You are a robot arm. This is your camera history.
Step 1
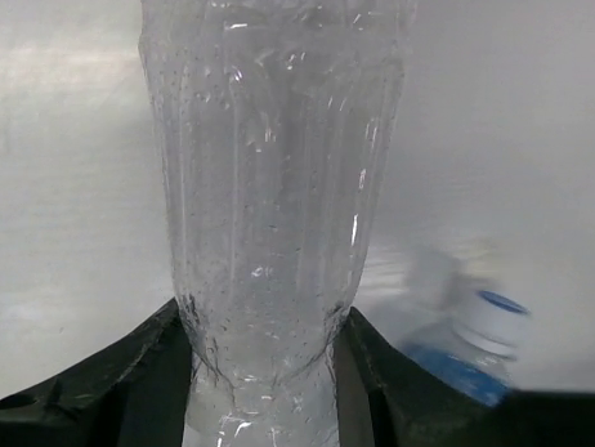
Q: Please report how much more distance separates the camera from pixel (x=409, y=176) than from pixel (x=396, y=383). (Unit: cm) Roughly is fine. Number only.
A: 16
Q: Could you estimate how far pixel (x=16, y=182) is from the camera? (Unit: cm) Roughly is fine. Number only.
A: 21
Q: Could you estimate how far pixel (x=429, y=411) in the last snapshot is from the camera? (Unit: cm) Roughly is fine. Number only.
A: 3
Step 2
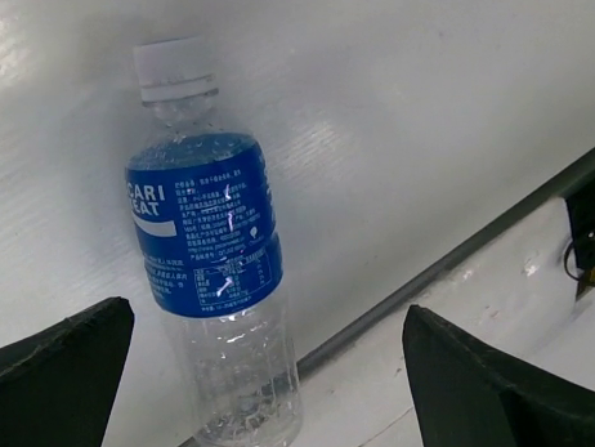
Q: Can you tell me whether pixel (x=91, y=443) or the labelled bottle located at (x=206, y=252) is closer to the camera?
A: pixel (x=91, y=443)
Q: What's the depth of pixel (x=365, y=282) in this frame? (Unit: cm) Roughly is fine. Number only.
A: 33
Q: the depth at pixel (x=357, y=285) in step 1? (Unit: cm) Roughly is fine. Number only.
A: 25
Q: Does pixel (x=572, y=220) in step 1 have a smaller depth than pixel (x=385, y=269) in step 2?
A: yes
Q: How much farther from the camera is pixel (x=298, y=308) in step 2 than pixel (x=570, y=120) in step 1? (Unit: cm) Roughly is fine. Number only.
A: 6
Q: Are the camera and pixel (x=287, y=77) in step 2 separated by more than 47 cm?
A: no
